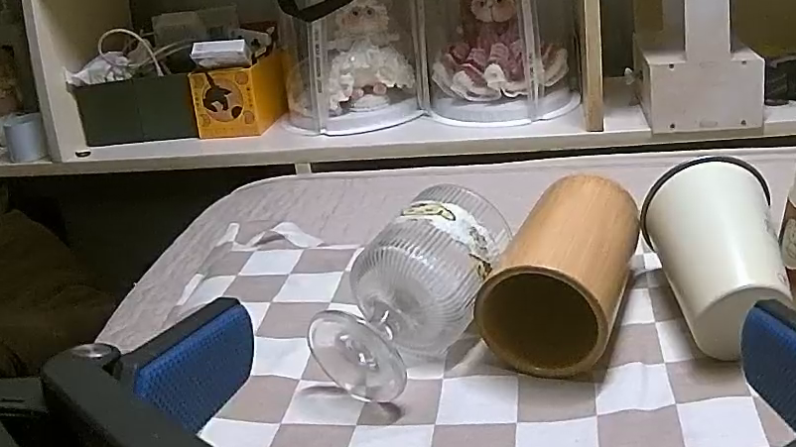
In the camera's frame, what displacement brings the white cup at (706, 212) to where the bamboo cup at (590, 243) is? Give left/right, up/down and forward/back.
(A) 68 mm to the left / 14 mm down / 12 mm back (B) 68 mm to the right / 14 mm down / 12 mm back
(A) 68 mm to the left / 14 mm down / 12 mm back
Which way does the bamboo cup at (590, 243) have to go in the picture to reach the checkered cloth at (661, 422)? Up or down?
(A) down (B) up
(A) down
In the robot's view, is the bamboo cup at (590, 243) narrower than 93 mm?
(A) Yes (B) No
(A) Yes
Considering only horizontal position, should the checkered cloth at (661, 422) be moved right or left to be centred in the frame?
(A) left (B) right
(A) left
